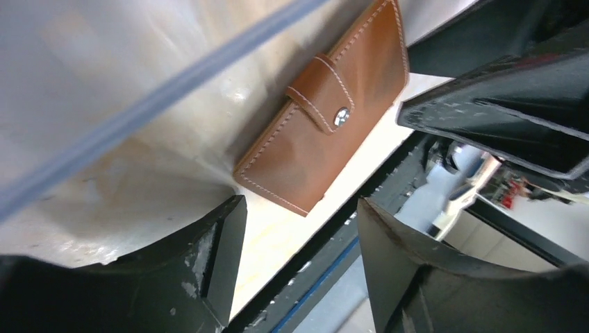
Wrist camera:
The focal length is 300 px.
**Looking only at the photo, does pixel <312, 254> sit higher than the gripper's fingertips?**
No.

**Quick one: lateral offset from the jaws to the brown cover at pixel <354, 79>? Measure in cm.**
2.5 cm to the right.

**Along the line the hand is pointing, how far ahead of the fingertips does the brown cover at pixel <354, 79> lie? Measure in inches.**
1.5 in along the approach axis.

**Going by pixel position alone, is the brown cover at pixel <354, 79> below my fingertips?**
No.

